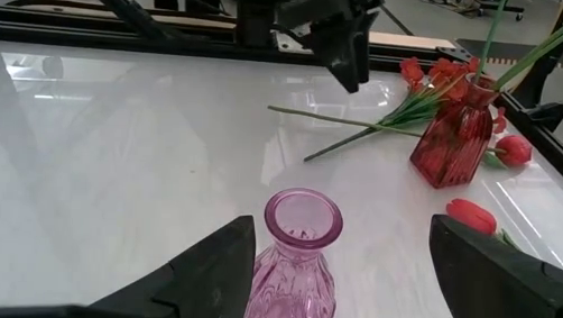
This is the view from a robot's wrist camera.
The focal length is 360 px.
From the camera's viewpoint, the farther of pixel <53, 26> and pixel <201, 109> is pixel <53, 26>.
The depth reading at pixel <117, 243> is 11.1 in.
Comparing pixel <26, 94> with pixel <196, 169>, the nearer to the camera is pixel <196, 169>.
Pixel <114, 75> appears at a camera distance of 18.3 in.
